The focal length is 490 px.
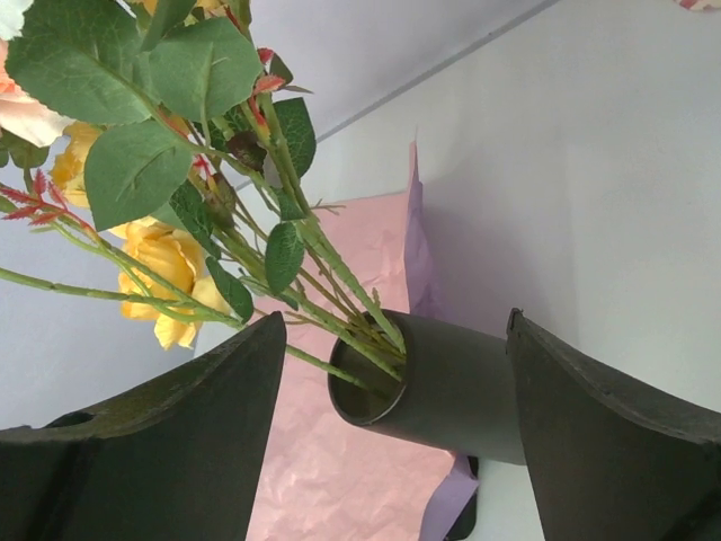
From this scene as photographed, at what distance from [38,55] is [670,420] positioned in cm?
17.3

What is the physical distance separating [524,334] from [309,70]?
71.4cm

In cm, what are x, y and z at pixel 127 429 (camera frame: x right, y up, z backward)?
(-3.2, -2.2, -6.9)

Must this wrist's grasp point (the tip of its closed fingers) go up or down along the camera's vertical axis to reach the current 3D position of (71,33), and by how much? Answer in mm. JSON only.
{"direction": "up", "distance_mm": 84}

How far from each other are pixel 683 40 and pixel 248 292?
46.8cm

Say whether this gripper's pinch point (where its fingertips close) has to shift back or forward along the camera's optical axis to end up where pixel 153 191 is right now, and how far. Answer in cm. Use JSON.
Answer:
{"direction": "forward", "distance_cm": 3.4}

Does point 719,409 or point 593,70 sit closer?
point 719,409

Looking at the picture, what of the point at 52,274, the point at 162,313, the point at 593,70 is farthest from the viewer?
the point at 52,274

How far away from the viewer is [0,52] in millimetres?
165

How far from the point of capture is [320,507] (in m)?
0.561

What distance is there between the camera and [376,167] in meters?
0.713

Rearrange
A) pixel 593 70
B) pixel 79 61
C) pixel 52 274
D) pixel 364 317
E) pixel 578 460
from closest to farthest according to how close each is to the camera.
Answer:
pixel 578 460
pixel 79 61
pixel 364 317
pixel 593 70
pixel 52 274

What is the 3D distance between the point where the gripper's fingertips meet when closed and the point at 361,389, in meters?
0.162

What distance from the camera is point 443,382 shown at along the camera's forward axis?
0.279 metres

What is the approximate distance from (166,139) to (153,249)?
0.095 metres

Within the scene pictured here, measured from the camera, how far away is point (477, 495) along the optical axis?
0.435m

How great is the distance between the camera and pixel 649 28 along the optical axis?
468 mm

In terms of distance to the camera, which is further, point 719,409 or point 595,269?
point 595,269

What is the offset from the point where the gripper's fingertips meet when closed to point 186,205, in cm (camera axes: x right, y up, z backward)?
(-8.9, 4.6, -7.7)

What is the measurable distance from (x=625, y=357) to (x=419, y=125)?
424mm

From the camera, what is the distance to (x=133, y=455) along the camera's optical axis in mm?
67

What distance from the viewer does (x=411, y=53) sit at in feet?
2.314

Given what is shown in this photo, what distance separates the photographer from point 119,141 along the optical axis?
0.169 meters

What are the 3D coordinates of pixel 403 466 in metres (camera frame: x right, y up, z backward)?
(0.046, -0.204, -0.504)

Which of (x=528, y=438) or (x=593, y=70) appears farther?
(x=593, y=70)

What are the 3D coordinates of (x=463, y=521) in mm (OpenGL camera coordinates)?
(94, -228, -432)

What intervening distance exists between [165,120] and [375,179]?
0.553 m
